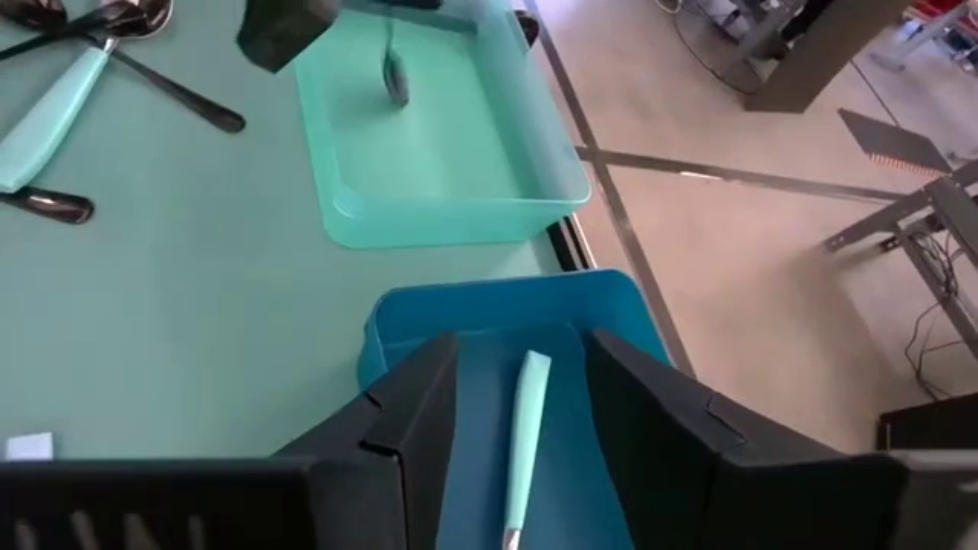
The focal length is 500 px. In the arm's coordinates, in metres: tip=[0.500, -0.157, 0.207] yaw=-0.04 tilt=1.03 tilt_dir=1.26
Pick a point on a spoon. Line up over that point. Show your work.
Spoon: at (28, 145)
Where the gripper would land: (349, 515)
Gap right in the image ≈ -0.206 m
Gap up in the image ≈ 0.167 m
Image right, in the arm's axes = (cos(yaw), sin(yaw)) = (cos(-0.04), sin(-0.04)) = (0.999, -0.040)
Image up, in the arm's axes = (-sin(yaw), cos(yaw)) = (0.040, 0.999)
Move = gap right · image right + gap up · image up = -0.206 · (0.999, -0.040) + 0.167 · (0.040, 0.999) = (-0.199, 0.175) m
New position = tip + move = (0.500, -0.157) + (-0.199, 0.175) = (0.301, 0.018) m
Length of the move = √((-0.199)² + 0.175²) = 0.265 m
Lined up to begin with (within 0.02 m)? 0.265 ≥ 0.02, so no
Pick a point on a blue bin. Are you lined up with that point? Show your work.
Blue bin: at (514, 315)
Where the gripper would land: (349, 515)
Gap right in the image ≈ 0.086 m
Gap up in the image ≈ 0.129 m
Image right, in the arm's axes = (cos(yaw), sin(yaw)) = (cos(-0.04), sin(-0.04)) = (0.999, -0.040)
Image up, in the arm's axes = (-sin(yaw), cos(yaw)) = (0.040, 0.999)
Move = gap right · image right + gap up · image up = 0.086 · (0.999, -0.040) + 0.129 · (0.040, 0.999) = (0.091, 0.125) m
New position = tip + move = (0.500, -0.157) + (0.091, 0.125) = (0.591, -0.032) m
Length of the move = √(0.091² + 0.125²) = 0.155 m
Lined up (within 0.02 m)? 0.155 ≥ 0.02, so no
